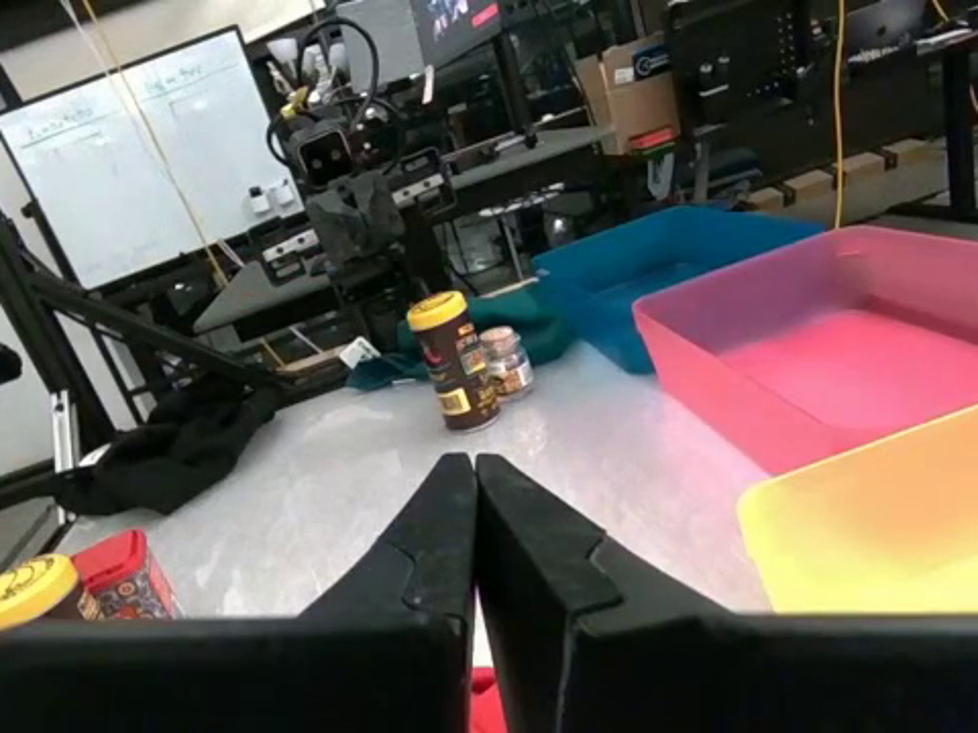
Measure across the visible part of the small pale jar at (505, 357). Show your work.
Actual size ~ 6.1 cm
Endpoints: (494, 329), (520, 393)
Size in the image = sqrt((520 - 494)**2 + (393 - 329)**2) = 69 px
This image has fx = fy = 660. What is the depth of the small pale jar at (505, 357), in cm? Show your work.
Depth = focal length * actual size / size in the image = 660 * 6.1 / 69 = 58.3 cm
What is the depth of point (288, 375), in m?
0.813
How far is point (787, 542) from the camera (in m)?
0.258
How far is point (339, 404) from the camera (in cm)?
71.6
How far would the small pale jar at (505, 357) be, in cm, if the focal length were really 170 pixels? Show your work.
Depth = focal length * actual size / size in the image = 170 * 6.1 / 69 = 15.0 cm
